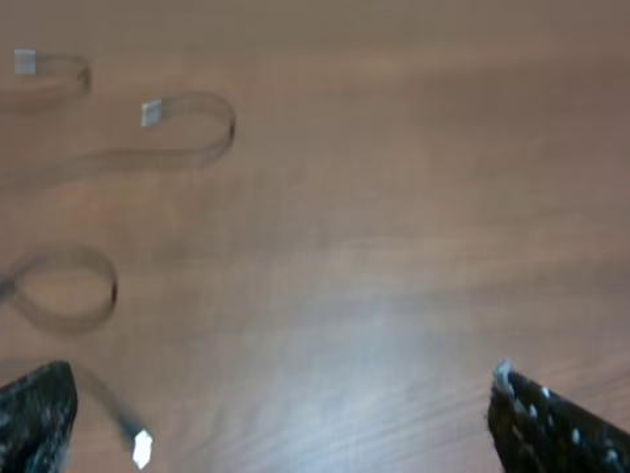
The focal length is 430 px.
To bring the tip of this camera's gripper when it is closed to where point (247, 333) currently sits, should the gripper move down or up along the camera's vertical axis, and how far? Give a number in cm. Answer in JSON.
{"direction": "down", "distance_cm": 6.5}

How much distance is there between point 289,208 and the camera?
520mm

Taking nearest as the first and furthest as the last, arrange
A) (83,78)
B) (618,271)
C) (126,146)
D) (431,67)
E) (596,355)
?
(596,355) → (618,271) → (126,146) → (83,78) → (431,67)

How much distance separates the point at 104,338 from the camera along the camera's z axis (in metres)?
0.417

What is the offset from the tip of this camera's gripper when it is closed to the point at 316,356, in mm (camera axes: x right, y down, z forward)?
(8, 85, 329)

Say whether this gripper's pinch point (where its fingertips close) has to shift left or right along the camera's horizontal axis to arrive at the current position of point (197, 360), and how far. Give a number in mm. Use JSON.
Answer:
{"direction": "left", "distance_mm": 109}

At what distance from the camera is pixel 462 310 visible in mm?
463

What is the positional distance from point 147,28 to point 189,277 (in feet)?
1.309

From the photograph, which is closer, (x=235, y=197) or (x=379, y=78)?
(x=235, y=197)

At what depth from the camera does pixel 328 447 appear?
38.1 centimetres

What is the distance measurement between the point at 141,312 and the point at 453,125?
0.481 metres

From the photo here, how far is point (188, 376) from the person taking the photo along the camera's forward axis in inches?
15.91

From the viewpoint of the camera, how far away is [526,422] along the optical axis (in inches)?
3.29

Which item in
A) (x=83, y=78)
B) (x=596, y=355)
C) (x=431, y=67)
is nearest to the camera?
(x=596, y=355)

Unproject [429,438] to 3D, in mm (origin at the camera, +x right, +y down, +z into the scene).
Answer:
(104, 183, 392)

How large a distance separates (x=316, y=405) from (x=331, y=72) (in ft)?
1.614

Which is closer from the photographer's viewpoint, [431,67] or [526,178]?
[526,178]

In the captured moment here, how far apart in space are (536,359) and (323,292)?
0.733ft

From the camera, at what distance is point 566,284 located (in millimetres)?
489

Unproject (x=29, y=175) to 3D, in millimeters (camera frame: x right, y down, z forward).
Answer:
(-364, -78, 518)

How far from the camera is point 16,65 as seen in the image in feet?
2.004

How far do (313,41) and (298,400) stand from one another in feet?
1.773

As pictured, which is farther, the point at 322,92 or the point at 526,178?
the point at 322,92

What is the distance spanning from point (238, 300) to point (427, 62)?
0.498 m

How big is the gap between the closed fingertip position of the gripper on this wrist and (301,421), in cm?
32.6

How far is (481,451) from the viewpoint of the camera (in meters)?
0.389

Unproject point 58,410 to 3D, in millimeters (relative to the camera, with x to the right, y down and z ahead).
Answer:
(-54, 36, 85)
